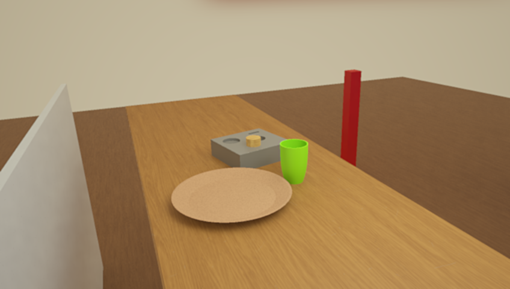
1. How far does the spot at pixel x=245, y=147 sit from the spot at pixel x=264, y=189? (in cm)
16.7cm
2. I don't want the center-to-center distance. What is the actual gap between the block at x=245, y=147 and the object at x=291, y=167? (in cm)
8.4cm
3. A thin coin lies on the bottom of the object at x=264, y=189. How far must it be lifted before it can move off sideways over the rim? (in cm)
1.4cm
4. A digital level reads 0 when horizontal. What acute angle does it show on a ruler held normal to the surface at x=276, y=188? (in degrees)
67 degrees
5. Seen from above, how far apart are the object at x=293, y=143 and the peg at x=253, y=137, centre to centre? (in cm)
15.5cm
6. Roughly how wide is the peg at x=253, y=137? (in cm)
3.8cm
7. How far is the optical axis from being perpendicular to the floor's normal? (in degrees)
19 degrees
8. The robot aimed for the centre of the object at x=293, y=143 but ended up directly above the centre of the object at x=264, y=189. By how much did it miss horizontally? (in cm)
16.1cm
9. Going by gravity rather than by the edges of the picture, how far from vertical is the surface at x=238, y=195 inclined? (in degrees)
90 degrees
